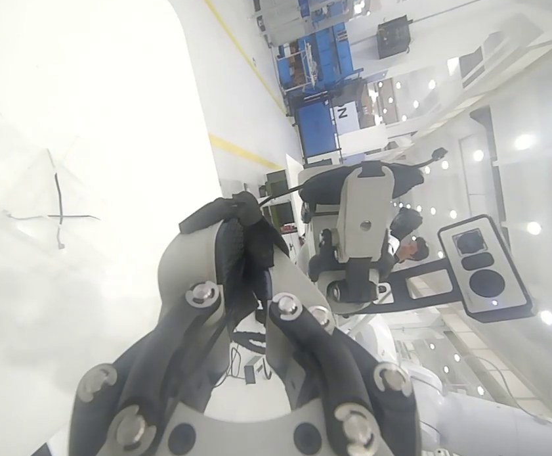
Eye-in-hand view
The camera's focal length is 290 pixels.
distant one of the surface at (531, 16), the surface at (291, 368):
surface at (531, 16)
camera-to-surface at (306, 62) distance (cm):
539
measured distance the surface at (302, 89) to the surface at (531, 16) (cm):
333
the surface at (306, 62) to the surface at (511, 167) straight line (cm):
391
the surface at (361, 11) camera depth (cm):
529
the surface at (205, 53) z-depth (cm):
249
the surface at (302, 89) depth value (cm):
565
